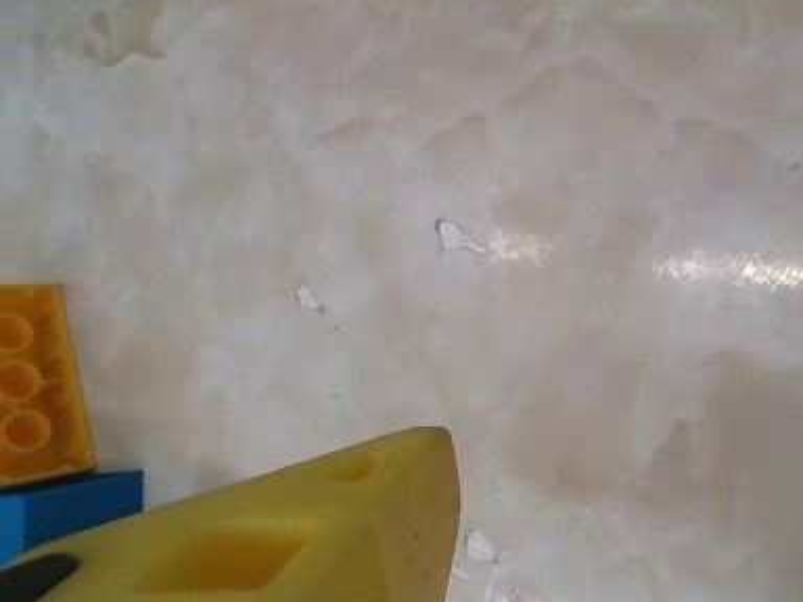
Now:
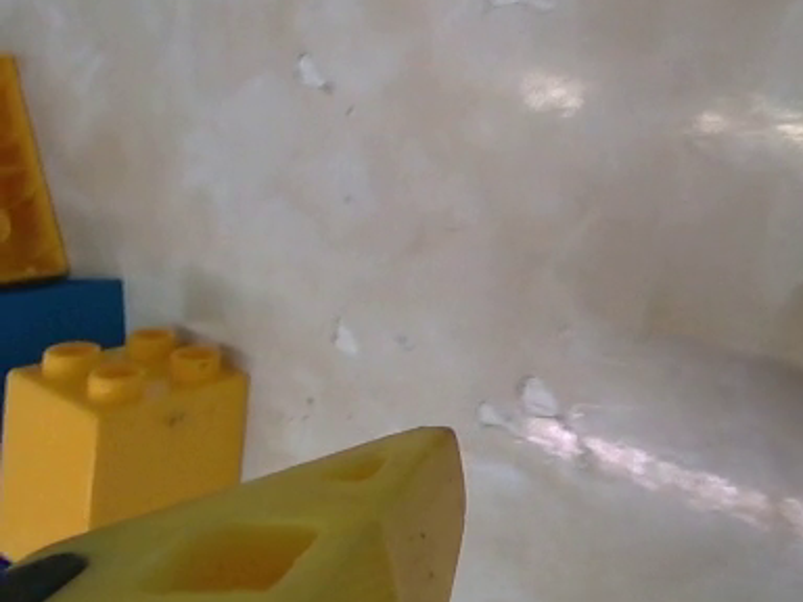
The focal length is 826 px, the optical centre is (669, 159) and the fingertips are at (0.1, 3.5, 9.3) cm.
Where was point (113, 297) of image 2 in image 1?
[135, 486]
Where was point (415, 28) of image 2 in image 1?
[387, 264]
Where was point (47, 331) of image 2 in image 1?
[71, 521]
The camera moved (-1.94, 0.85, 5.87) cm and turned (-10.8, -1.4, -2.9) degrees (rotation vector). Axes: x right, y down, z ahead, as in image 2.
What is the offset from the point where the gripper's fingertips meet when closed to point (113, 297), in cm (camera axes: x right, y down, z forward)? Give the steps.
Same point in image 1: (135, 486)
Lens distortion: small
With the camera's turn undone = (135, 486) rotated by (10.8, 1.4, 2.9) degrees = (178, 289)
Parallax in x = 178 - 113 = 65 px
Pixels from centre = 178 - 669 = -491 px
Depth = (focal length × move right - pixels from centre × move ahead) / parallax = (826 × (-1.94) - (-491) × 5.87) / 65 = (-1602.44 - (-2882.17)) / 65 = 1279.73 / 65 = 19.7 cm
Right of the camera = (x - centre x) × depth / focal length = (113 - 669) × 19.7 / 826 = -13.3 cm
Down from the camera = (y - centre y) × depth / focal length = (297 - 159) × 19.7 / 826 = 3.3 cm
From the fingertips = (right, down, depth) - fingertips = (-13.3, 3.3, 19.7) - (0.1, 3.5, 9.3) = (-13.4, -0.2, 10.4) cm
Would closing now pinch that exact spot? no
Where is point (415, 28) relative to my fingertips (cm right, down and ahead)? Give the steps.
Same point in image 1: (387, 264)
Lens distortion: small
With the camera's turn undone = (387, 264) rotated by (10.8, 1.4, 2.9) degrees = (410, 94)
Parallax in y = 94 - 28 = 66 px
Pixels from centre = 94 - 159 = -65 px
Depth = (focal length × move down - pixels from centre × move ahead) / parallax = (826 × 0.85 - (-65) × 5.87) / 66 = (702.1 - (-381.55)) / 66 = 1083.65 / 66 = 16.4 cm
Right of the camera = (x - centre x) × depth / focal length = (415 - 669) × 16.4 / 826 = -5.0 cm
Down from the camera = (y - centre y) × depth / focal length = (28 - 159) × 16.4 / 826 = -2.6 cm
From the fingertips = (right, down, depth) - fingertips = (-5.0, -2.6, 16.4) - (0.1, 3.5, 9.3) = (-5.1, -6.1, 7.1) cm
Would closing now pinch that exact spot? no
